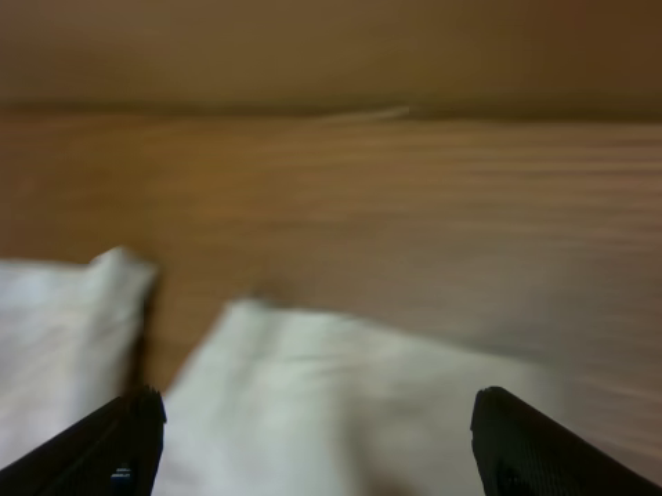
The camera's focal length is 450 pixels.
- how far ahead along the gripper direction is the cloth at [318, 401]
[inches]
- 4.3 in.
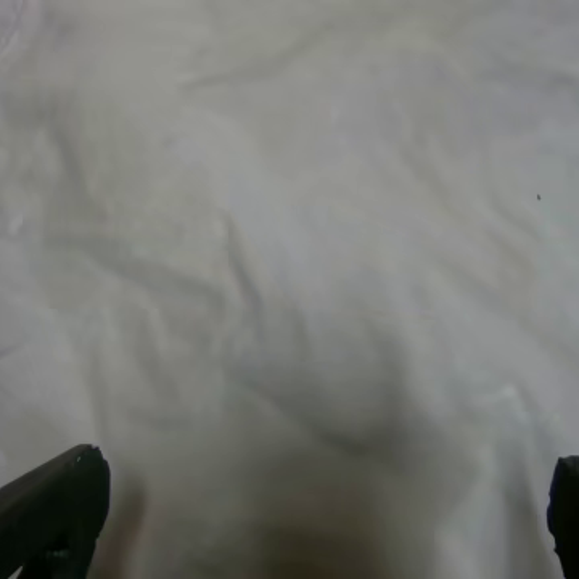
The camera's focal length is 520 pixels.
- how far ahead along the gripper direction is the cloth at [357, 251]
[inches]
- 3.0 in.
